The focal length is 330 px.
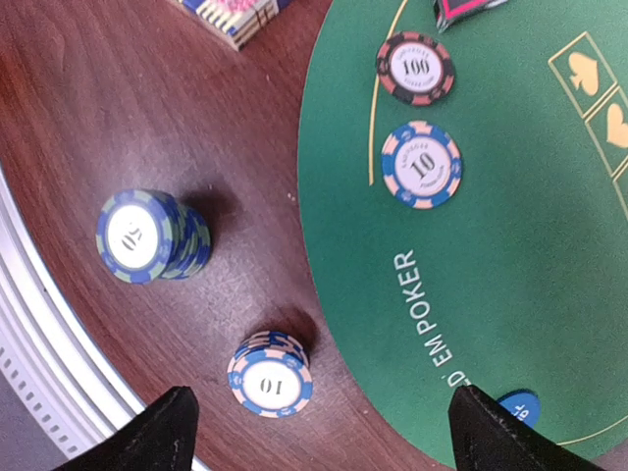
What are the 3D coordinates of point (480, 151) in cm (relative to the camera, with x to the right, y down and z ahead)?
(8.6, -4.3, 16.0)

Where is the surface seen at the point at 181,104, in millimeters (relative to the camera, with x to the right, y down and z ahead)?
(-75, -70, 161)

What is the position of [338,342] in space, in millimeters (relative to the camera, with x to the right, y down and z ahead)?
(10, 58, 171)

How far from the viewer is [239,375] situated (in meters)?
0.147

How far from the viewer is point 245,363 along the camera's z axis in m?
0.147

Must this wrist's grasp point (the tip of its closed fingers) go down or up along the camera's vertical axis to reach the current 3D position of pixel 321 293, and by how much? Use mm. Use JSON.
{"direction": "up", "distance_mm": 24}

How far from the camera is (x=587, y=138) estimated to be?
15.8cm

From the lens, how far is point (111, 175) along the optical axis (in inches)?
6.49

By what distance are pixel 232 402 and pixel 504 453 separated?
6.26 inches

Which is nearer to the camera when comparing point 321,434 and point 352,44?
point 352,44

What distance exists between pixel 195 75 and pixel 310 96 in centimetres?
6.5

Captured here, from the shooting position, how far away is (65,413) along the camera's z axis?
0.178 m

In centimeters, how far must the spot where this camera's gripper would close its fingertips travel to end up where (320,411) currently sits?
9.9

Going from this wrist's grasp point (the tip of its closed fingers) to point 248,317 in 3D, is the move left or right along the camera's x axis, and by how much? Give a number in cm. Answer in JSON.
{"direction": "left", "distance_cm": 3.9}

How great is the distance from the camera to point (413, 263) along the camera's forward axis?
166 mm

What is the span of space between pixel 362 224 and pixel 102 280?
156mm

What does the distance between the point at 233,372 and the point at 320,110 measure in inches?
5.34

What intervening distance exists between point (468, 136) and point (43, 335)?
30.3 cm

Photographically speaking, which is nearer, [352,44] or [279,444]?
[352,44]

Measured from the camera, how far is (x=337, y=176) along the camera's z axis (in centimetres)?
16.2

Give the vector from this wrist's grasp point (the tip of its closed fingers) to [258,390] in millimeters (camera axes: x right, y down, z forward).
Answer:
(-31, 21, 55)

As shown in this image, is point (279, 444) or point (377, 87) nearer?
point (377, 87)

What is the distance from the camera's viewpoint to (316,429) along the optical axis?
0.587ft

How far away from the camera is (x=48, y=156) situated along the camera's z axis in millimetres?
163

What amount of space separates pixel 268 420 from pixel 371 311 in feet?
0.306
